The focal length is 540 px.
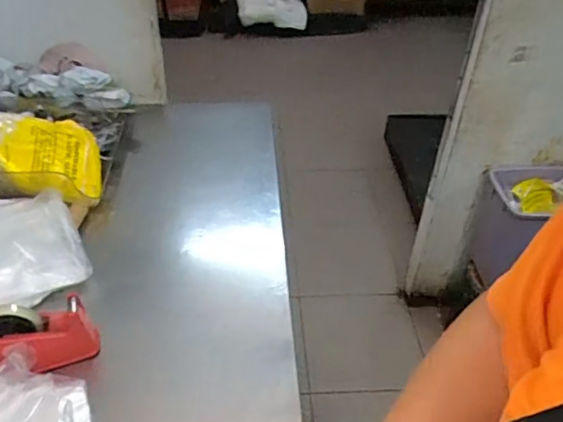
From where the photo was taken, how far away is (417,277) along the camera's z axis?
70.05 inches

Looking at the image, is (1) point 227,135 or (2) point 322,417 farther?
(2) point 322,417

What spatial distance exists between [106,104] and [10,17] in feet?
0.903

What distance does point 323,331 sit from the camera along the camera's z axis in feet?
6.381

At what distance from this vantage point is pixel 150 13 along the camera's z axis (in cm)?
124.2

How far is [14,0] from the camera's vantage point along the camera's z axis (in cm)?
118.6

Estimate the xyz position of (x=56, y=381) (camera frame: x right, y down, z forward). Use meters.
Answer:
(-0.313, 0.239, 0.757)

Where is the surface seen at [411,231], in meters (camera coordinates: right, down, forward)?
(0.574, 0.091, 2.412)

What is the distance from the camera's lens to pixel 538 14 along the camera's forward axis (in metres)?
1.262

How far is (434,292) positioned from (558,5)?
3.142 ft

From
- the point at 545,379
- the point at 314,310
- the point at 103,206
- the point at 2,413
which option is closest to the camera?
the point at 545,379

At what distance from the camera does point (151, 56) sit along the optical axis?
1323 mm

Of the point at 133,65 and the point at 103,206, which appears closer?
the point at 103,206

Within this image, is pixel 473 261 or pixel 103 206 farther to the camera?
pixel 473 261

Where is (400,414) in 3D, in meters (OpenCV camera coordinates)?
(0.092, 0.158, 0.424)

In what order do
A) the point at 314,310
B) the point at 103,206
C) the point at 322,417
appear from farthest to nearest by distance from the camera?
1. the point at 314,310
2. the point at 322,417
3. the point at 103,206

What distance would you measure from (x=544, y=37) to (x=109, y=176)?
1060 mm

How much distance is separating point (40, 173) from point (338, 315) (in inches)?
48.69

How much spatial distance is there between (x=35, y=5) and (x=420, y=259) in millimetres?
1268

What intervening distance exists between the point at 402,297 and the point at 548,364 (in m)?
1.684

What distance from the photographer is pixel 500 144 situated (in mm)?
1517

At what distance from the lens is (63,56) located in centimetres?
129.6

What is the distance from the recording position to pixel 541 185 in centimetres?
150.3
